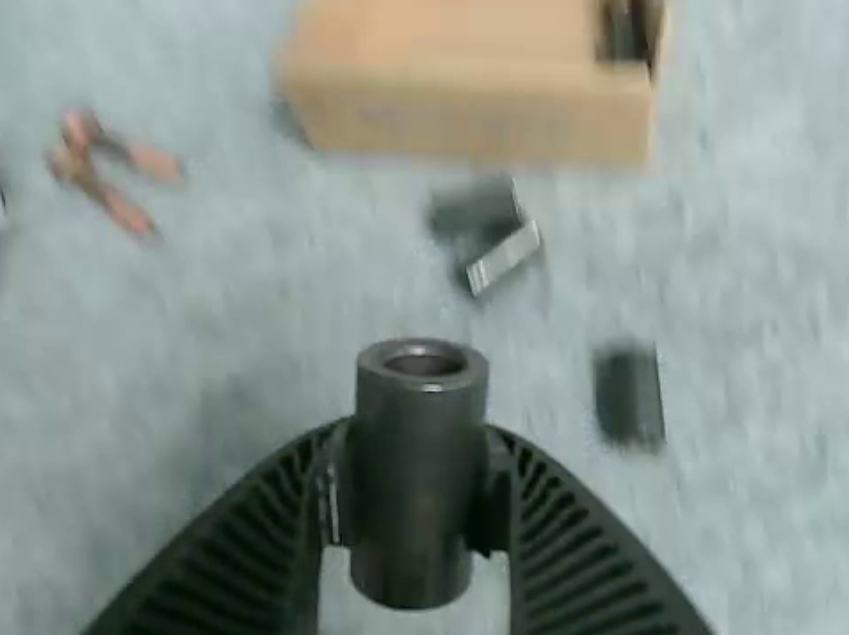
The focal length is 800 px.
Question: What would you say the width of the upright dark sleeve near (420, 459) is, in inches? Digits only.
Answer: 0.8

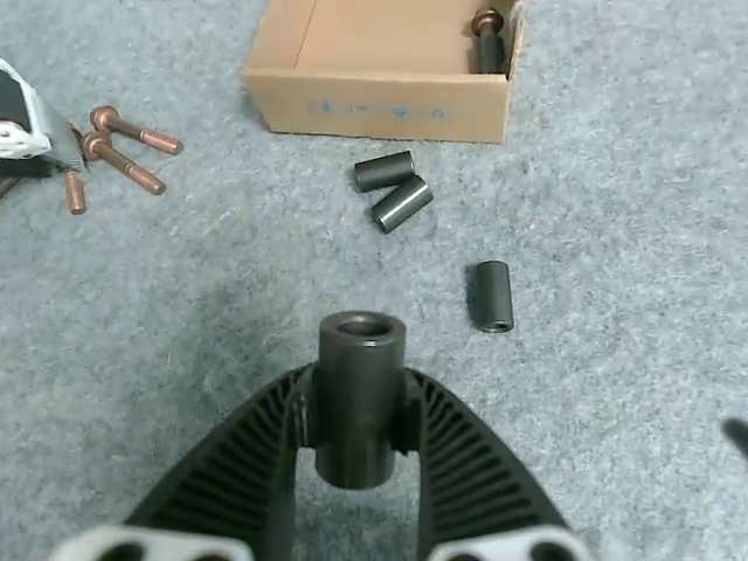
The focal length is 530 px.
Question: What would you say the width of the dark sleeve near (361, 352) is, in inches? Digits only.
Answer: 0.9

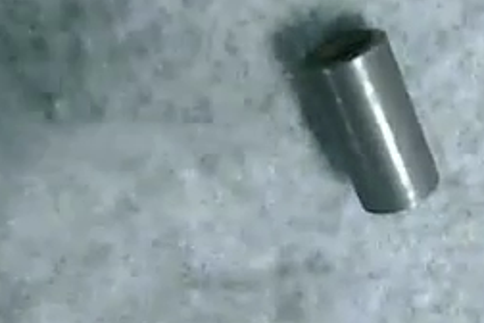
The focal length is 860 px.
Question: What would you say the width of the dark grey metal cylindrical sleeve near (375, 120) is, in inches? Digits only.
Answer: 0.6

